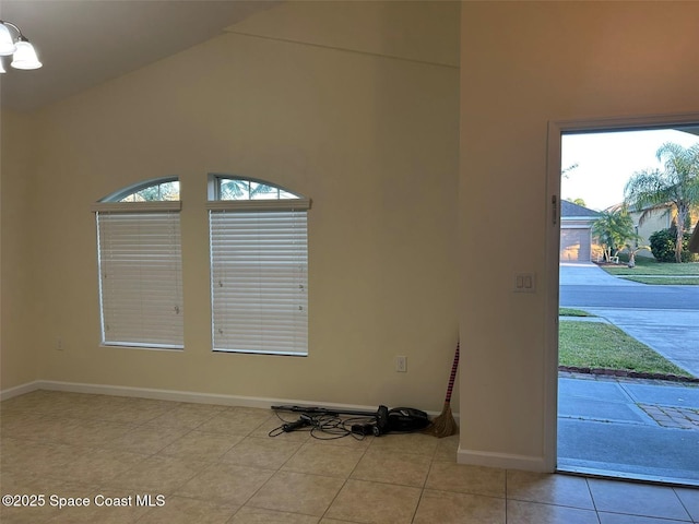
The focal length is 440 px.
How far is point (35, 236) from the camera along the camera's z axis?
4.19 meters

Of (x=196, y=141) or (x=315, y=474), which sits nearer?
(x=315, y=474)

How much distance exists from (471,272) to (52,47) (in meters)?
3.47

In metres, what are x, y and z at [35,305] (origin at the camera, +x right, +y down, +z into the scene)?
(-3.01, 0.41, 4.23)

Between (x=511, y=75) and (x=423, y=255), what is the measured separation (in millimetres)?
1359

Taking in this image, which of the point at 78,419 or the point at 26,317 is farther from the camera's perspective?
the point at 26,317

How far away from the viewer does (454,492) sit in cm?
241

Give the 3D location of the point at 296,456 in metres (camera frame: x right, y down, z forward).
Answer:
(-0.34, 1.26, 2.84)

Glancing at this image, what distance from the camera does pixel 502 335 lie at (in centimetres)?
265

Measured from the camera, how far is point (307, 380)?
363 centimetres

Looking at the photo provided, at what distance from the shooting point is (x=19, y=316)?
13.5 feet

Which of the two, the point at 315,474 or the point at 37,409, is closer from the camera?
the point at 315,474

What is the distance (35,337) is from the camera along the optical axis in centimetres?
424

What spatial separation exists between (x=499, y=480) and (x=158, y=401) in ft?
9.47

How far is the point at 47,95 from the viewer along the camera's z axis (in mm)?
3934

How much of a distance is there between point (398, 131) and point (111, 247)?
9.16 feet

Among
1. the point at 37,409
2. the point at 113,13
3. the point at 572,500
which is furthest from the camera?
the point at 37,409

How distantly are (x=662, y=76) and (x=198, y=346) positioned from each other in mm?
3768

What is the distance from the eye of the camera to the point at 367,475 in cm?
261

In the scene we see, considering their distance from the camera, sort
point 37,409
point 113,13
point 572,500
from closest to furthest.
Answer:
point 572,500
point 113,13
point 37,409

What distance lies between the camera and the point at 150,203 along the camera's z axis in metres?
3.89

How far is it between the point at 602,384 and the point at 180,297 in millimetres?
3702

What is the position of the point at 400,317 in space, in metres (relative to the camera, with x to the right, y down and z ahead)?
(0.39, 0.43, 3.42)
